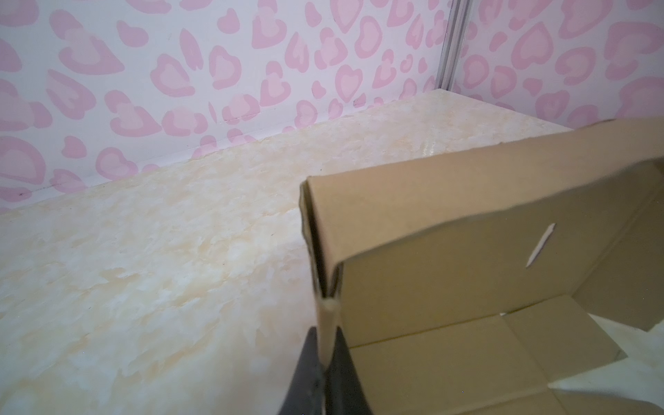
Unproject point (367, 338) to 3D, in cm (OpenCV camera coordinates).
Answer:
(3.4, 9.3, 17.6)

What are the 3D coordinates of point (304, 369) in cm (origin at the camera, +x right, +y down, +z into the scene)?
(-0.6, 4.6, 7.0)

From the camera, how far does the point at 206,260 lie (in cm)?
26.2

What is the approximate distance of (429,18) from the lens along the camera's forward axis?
546 millimetres

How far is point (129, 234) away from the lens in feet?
1.00

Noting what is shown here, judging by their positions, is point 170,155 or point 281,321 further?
point 170,155

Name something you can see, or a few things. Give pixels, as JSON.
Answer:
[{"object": "box", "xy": [467, 273]}]

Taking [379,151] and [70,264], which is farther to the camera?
[379,151]

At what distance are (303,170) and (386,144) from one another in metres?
0.17

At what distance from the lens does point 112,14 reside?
33.4 centimetres

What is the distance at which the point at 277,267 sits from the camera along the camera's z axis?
0.25 meters

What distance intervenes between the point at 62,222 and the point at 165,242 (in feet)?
0.62

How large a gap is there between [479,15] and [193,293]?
76.5cm

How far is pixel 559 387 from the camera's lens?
0.508 ft

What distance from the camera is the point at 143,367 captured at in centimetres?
18.8

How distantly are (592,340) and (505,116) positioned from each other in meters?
0.44

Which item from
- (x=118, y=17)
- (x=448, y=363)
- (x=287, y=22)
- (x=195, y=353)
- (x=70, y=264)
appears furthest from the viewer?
(x=287, y=22)

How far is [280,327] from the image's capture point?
0.20m
